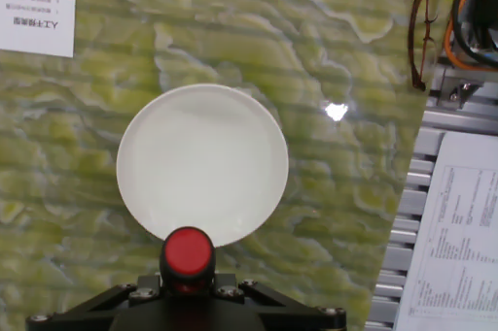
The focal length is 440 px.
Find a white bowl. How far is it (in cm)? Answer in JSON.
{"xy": [202, 155], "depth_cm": 52.5}
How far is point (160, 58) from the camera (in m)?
0.517
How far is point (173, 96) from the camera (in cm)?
47.4
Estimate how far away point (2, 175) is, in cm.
54.5
